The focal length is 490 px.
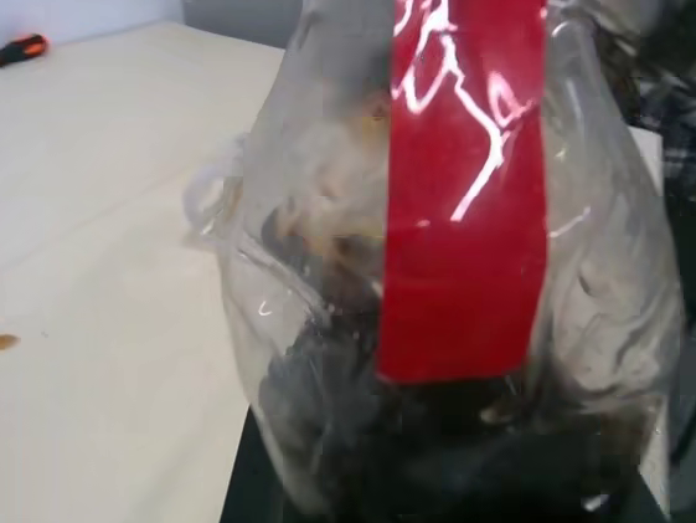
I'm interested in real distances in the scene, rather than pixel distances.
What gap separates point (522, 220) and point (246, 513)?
0.05m

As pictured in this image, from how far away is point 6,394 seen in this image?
0.25m

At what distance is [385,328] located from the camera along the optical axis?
6.5 centimetres

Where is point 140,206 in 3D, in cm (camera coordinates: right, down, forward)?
(-16.5, -4.3, 39.2)

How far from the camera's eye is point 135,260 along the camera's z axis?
341mm

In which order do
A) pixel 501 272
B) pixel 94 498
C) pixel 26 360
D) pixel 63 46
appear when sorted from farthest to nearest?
pixel 63 46 → pixel 26 360 → pixel 94 498 → pixel 501 272

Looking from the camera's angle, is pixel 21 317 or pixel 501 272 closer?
pixel 501 272

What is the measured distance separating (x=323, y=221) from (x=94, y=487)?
0.21m

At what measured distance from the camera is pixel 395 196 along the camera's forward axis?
6.5cm

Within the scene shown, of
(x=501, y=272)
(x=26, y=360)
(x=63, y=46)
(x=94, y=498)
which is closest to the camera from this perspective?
(x=501, y=272)

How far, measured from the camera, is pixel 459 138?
0.06 m

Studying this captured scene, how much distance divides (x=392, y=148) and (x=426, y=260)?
0.052 feet

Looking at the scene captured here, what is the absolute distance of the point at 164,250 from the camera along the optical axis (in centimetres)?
35.2

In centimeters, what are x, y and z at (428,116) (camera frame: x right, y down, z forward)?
(1.1, -1.9, 6.4)

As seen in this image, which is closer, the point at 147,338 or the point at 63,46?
the point at 147,338

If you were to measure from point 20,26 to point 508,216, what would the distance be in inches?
31.85

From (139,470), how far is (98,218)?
0.22 meters

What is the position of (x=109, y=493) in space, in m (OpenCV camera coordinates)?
(-0.105, 0.102, 0.215)

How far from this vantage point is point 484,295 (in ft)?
0.21

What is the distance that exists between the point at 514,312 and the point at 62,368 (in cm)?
27.3

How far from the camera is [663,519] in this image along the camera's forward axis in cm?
6.0

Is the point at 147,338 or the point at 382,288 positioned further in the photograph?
the point at 147,338

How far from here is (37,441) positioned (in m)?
0.23
